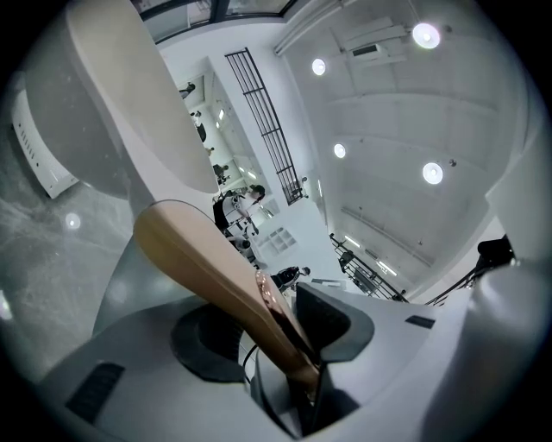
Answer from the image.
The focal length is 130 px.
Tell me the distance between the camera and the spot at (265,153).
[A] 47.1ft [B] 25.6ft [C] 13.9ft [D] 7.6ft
C

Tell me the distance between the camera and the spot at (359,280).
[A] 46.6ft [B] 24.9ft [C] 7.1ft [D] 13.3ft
D

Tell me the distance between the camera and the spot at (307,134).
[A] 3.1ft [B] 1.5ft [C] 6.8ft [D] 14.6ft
D

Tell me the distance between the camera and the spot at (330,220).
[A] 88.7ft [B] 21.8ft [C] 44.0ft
B

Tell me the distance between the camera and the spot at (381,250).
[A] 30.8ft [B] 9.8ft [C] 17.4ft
C

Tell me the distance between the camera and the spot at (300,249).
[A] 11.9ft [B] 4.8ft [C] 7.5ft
A

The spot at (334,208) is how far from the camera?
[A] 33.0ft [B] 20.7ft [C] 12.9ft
B

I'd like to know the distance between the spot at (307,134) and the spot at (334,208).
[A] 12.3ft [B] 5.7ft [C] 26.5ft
A

